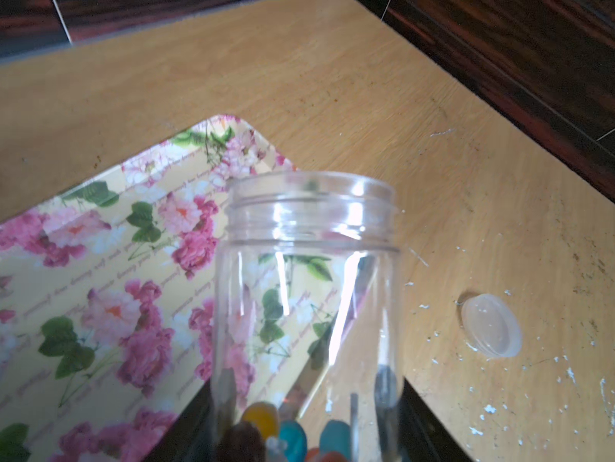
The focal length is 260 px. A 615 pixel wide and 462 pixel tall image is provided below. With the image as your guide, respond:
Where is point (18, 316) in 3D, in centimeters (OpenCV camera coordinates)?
(-16.7, 4.6, 14.4)

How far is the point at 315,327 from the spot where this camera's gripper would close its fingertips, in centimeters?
4.3

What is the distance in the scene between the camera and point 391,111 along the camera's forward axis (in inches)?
14.82

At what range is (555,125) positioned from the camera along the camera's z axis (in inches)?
19.01

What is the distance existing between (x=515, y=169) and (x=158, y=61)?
20.21 inches

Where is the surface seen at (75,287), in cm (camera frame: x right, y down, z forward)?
(-14.7, 3.4, 15.9)

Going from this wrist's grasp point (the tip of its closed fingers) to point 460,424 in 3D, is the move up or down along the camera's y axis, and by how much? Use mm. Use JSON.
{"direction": "down", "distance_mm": 91}

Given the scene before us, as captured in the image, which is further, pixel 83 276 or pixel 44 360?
pixel 83 276

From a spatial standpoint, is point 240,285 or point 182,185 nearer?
point 240,285

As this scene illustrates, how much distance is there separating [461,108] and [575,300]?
309 mm

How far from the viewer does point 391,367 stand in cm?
7.0

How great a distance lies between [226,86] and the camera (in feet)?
0.954

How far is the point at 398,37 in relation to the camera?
49.9 centimetres

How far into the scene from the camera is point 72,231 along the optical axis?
172 mm

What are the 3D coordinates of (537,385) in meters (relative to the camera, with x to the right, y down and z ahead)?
(0.216, 0.136, 0.247)

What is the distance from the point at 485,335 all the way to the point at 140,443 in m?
0.280

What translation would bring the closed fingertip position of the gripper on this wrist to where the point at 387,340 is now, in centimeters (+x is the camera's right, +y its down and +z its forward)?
(2.4, -2.4, -2.5)

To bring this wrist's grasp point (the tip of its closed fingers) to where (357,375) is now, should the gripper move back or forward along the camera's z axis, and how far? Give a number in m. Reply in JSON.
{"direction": "back", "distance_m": 0.030}

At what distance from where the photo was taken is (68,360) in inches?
5.63

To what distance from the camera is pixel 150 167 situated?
0.207 metres

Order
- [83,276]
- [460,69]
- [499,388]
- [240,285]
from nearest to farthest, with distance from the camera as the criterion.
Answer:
[240,285] < [83,276] < [499,388] < [460,69]

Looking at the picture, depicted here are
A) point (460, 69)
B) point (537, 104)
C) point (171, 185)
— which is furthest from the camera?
point (460, 69)

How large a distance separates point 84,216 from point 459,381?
0.318 m

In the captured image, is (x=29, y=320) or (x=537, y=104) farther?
(x=537, y=104)

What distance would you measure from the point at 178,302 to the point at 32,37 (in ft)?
0.913

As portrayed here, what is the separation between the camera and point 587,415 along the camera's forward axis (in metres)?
0.250

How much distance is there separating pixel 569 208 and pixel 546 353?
27.0 cm
